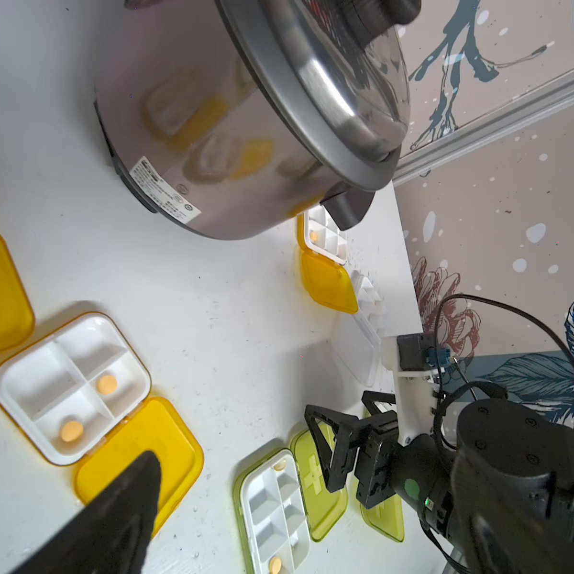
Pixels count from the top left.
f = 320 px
what's the forward distance to the rice cooker at (x=254, y=96) from the fingertips along the gripper's axis
121 mm
Is 300 mm more than the distance from the fingertips to the orange-yellow lid at (x=155, y=429)? (Y/N)
Y
In the gripper's own frame, what is the left/right and up/down move toward the rice cooker at (x=254, y=96)?
left by 25 mm, up by 92 mm
